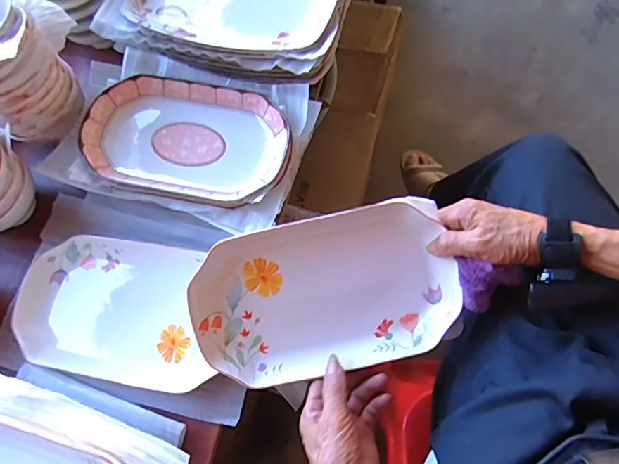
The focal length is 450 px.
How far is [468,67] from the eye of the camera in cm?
123.8

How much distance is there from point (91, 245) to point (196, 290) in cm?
21.5

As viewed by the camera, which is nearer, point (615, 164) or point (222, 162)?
point (222, 162)

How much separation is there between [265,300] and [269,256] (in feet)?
0.17

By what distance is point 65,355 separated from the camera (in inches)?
22.36

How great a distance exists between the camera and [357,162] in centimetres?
88.7

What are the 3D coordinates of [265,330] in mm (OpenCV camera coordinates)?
(-51, 113, 516)

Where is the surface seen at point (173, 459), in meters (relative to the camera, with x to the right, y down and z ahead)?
(-0.120, 0.201, 0.395)

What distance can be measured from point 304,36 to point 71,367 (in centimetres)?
52.2

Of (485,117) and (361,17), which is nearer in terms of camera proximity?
(361,17)

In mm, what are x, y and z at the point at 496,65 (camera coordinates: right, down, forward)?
(529, -471, 1250)

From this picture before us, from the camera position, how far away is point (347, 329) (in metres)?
0.52

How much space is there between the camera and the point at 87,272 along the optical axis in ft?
2.02

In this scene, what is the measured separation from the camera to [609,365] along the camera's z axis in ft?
1.35

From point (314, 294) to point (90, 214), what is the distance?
0.35 m

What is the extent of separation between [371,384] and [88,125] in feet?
1.64

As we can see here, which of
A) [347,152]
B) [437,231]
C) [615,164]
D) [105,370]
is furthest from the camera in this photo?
[615,164]

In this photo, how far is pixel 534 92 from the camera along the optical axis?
1.23m

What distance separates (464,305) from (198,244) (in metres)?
0.35

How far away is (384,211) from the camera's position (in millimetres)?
480

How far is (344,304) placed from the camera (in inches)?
20.55

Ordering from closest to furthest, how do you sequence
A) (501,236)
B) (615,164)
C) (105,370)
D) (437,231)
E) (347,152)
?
(501,236) < (437,231) < (105,370) < (347,152) < (615,164)

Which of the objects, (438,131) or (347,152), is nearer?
(347,152)
